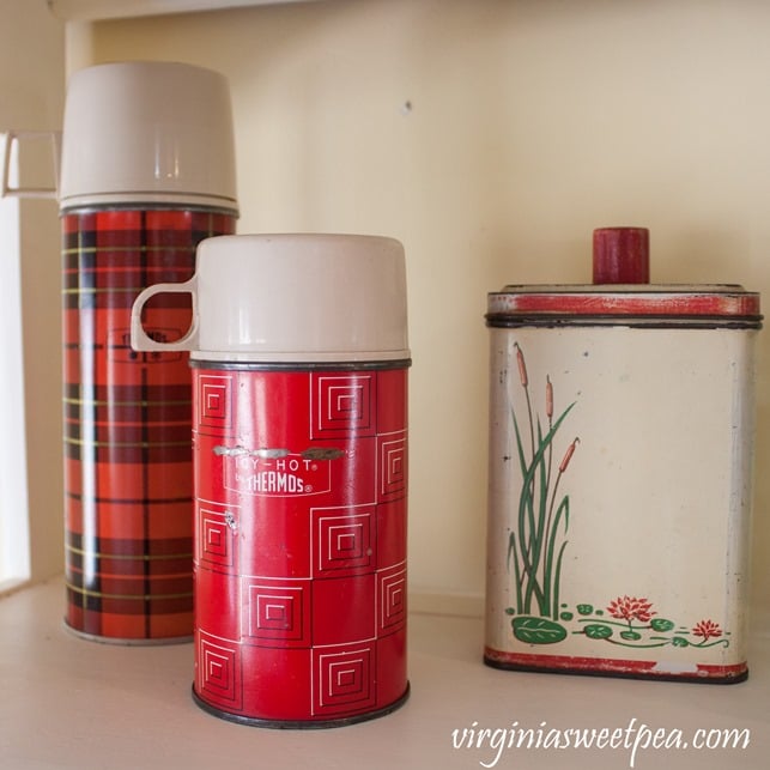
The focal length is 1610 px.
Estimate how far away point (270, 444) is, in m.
0.63
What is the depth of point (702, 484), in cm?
68.0
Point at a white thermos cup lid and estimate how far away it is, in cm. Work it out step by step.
Location: (290, 301)
Edge pixels: (134, 308), (405, 293)
Size in pixels = √((405 - 134)² + (308 - 293)²) = 271 px
Real size ≈ 10.6 cm
Distance from the camera = focal length · real size / size in pixels = 1610 · 10.6 / 271 = 63.0 cm
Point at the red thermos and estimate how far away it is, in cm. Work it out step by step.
Location: (297, 476)
Edge pixels: (290, 235), (304, 723)
Size in pixels = √((304 - 290)² + (723 - 235)²) = 488 px
Real size ≈ 19.3 cm
Distance from the camera = focal length · real size / size in pixels = 1610 · 19.3 / 488 = 63.7 cm
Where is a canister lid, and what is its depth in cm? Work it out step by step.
Location: (623, 295)
Edge pixels: (489, 295), (757, 295)
Size in pixels = 757 - 489 = 268 px
Real size ≈ 11.3 cm
Distance from the camera = focal length · real size / size in pixels = 1610 · 11.3 / 268 = 67.9 cm
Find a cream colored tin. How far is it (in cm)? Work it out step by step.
Location: (622, 479)
Edge pixels: (618, 673), (625, 285)
Size in pixels = √((625 - 618)² + (673 - 285)²) = 388 px
Real size ≈ 16.5 cm
Distance from the camera = focal length · real size / size in pixels = 1610 · 16.5 / 388 = 68.5 cm
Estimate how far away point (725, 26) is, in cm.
76.2
